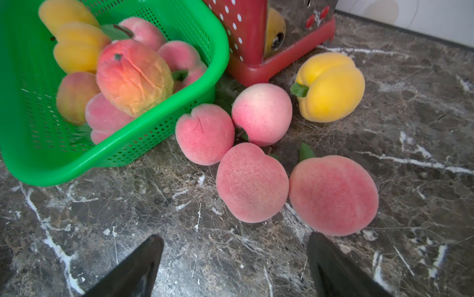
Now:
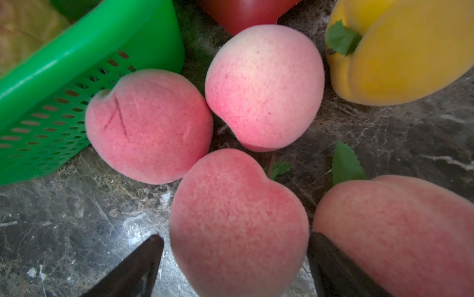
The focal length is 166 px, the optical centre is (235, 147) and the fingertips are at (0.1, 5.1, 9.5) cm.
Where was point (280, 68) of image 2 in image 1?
[269, 102]
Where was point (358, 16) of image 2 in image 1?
[306, 80]
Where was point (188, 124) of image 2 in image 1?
[227, 129]
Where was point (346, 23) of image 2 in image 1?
[302, 82]
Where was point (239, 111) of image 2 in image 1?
[251, 121]
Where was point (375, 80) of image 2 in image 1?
[318, 108]
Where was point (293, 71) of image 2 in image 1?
[275, 103]
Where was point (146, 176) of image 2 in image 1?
[205, 155]
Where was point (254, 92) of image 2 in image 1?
[258, 112]
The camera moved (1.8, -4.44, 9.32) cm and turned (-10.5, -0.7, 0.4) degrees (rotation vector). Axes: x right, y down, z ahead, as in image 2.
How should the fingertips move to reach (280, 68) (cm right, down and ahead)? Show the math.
Match in image 1: (269, 102)
Lens distortion: small
Without the rotation = (269, 102) rotated by (10.5, 0.7, -0.4) degrees = (273, 67)
Parallax in x = 273 − 280 = -7 px, too small to triangulate
Depth by eye ≈ 8.5 cm
Right of the camera ≈ 2.3 cm
Down from the camera ≈ -3.7 cm
Offset = (right, down, depth) − fingertips = (2.3, -3.7, 8.5) − (0.1, 5.1, 9.5) = (2.2, -8.8, -1.0) cm
Would the fingertips close on that exact spot? no
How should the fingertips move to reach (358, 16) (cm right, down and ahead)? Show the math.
Match in image 1: (306, 80)
Lens distortion: small
Without the rotation = (306, 80) rotated by (10.5, 0.7, -0.4) degrees = (315, 40)
Parallax in x = 315 − 358 = -43 px
Pixels from centre = 315 − 235 = 80 px
Depth = (focal length × move right − pixels from centre × move ahead) ÷ parallax = (166 × 1.8 − 80 × 9.32) ÷ (-43) = (298.8 − 745.6) ÷ (-43) = -446.8 ÷ (-43) = 10.4 cm
Right of the camera ≈ 7.7 cm
Down from the camera ≈ -7.6 cm
Offset = (right, down, depth) − fingertips = (7.7, -7.6, 10.4) − (0.1, 5.1, 9.5) = (7.6, -12.7, 0.9) cm
Would the fingertips close on that exact spot? no
